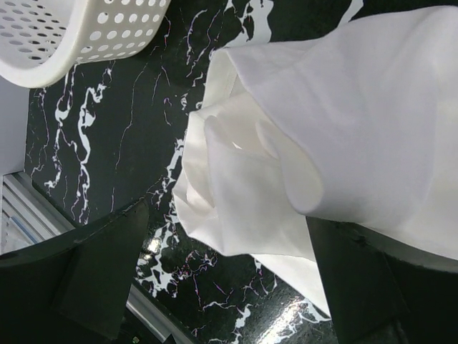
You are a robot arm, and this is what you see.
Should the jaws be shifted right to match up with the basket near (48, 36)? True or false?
false
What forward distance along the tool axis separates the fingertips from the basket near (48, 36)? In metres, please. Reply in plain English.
0.15m ahead.
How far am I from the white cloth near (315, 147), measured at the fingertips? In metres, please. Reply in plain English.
0.06m away.
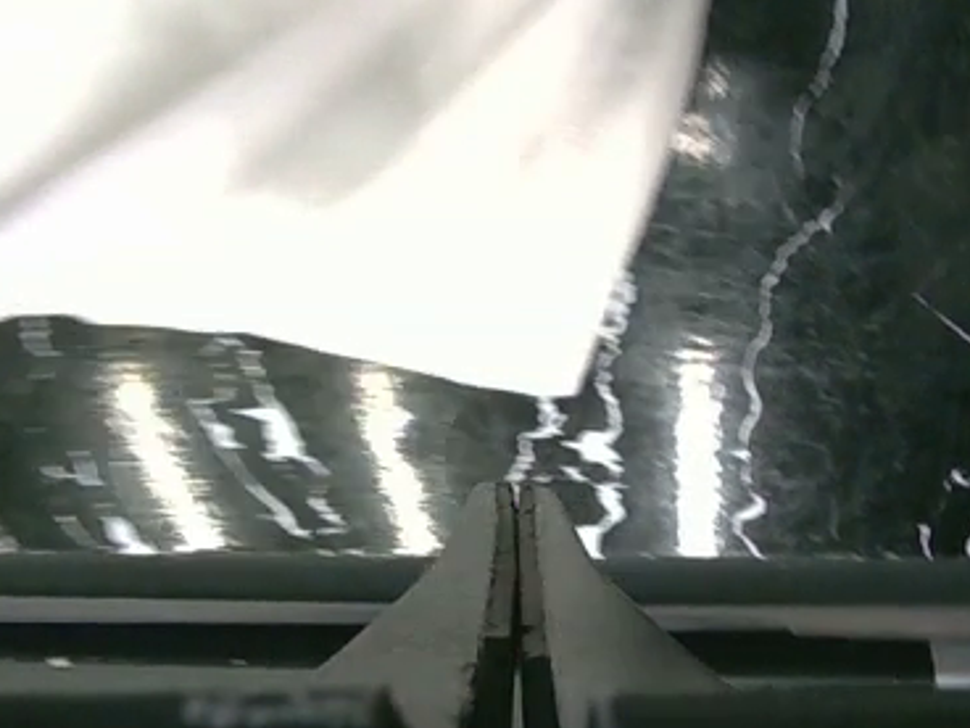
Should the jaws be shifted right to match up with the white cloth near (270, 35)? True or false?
false
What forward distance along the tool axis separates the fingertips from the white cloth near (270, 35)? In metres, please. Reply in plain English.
0.06m ahead.
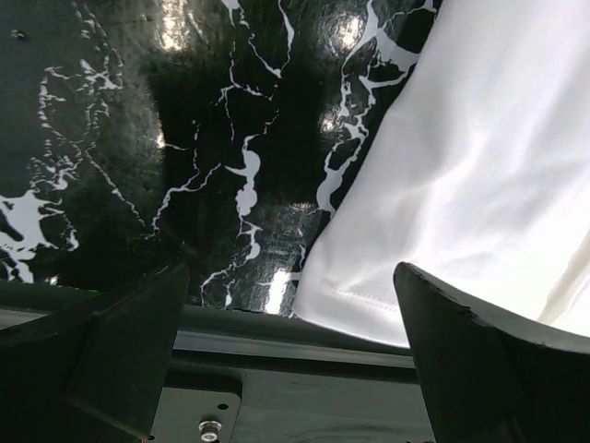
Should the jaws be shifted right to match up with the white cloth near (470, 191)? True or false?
true
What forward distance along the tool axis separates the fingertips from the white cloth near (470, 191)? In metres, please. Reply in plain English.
0.02m ahead.
